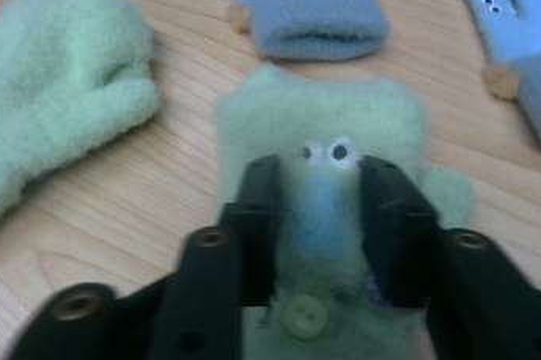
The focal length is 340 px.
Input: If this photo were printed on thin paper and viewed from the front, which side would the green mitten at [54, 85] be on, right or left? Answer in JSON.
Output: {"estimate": "left"}
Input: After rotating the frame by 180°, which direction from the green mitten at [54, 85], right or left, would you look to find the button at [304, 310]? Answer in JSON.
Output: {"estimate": "left"}
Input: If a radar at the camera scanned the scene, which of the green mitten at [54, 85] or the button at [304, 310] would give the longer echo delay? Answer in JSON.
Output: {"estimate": "the green mitten"}
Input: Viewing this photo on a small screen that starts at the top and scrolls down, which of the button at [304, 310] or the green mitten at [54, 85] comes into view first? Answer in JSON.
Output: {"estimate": "the green mitten"}
